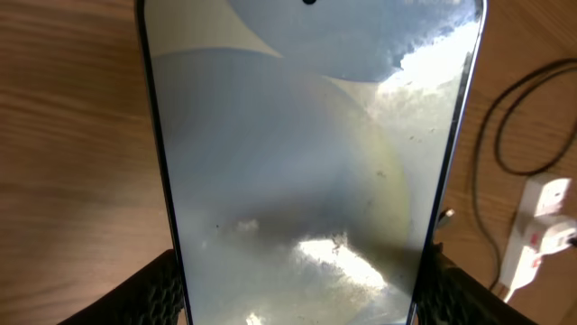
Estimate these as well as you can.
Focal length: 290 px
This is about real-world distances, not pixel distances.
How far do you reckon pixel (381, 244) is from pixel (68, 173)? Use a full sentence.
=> From pixel (381, 244) to pixel (68, 173) it is 25 centimeters.
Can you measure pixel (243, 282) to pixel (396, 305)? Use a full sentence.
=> In the real scene, pixel (243, 282) and pixel (396, 305) are separated by 5 centimeters, point to point.
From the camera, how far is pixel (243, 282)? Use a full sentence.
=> Pixel (243, 282) lies at roughly 9 centimeters from the camera.
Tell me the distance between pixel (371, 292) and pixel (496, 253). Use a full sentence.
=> The direct distance between pixel (371, 292) and pixel (496, 253) works out to 52 centimeters.
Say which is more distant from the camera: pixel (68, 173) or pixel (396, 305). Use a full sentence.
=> Seen from the camera, of pixel (68, 173) and pixel (396, 305) the further one is pixel (68, 173).
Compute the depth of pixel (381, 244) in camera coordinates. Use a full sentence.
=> Seen from the camera, pixel (381, 244) lies at a depth of 8 centimeters.
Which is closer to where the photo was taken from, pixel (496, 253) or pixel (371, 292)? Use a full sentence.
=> In the depth comparison of pixel (496, 253) and pixel (371, 292), the closer one is pixel (371, 292).
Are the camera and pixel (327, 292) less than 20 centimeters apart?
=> yes
